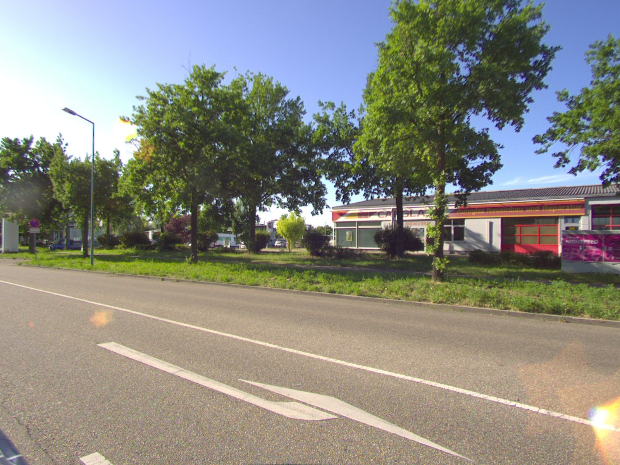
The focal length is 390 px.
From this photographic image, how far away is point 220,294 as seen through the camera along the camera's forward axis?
12.0 meters

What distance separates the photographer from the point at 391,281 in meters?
12.7

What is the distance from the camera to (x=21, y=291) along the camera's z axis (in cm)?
1161

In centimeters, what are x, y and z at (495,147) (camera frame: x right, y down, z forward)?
(548, -246, 1178)

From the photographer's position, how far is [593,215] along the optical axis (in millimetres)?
26078

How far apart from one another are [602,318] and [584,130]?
37.8 feet

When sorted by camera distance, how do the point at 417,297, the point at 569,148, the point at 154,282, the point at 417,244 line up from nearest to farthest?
the point at 417,297, the point at 154,282, the point at 569,148, the point at 417,244

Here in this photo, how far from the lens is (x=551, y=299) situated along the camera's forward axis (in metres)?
9.02

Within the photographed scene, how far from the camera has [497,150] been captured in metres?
11.4

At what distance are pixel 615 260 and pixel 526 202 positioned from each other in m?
14.0

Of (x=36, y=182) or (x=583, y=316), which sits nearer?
(x=583, y=316)

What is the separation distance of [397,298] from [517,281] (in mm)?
4908

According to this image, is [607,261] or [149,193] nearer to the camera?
[607,261]

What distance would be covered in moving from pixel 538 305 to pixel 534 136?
37.8 ft

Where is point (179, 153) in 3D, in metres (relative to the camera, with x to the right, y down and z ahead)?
(-5.74, -3.36, 16.64)

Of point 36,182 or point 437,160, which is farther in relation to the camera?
point 36,182

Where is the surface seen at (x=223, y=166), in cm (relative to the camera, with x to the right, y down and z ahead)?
(-386, -282, 1693)

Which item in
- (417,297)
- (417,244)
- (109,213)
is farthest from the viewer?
(109,213)

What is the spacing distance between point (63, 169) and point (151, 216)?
11.8 metres

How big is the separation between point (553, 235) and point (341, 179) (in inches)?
632

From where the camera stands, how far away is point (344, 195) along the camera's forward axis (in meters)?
22.0

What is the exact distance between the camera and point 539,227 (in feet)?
91.5

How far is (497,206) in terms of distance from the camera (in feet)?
95.7
